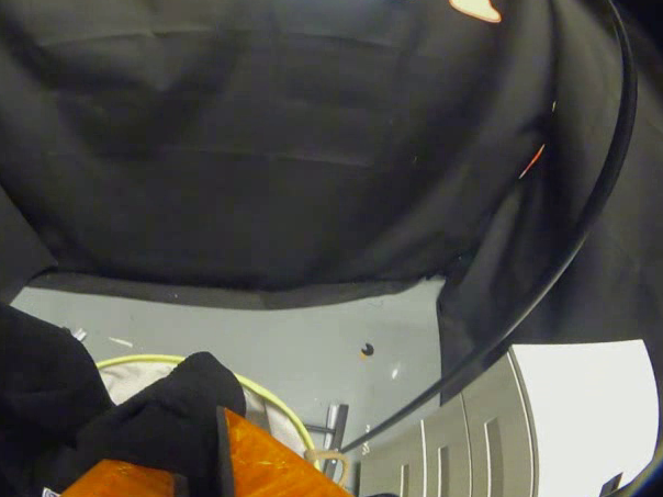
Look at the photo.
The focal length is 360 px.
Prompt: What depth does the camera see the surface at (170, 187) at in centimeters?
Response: 79.8 centimeters.

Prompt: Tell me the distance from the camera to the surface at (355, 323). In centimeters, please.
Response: 114.8 centimeters.

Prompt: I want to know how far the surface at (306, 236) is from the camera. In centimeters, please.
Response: 99.4 centimeters.

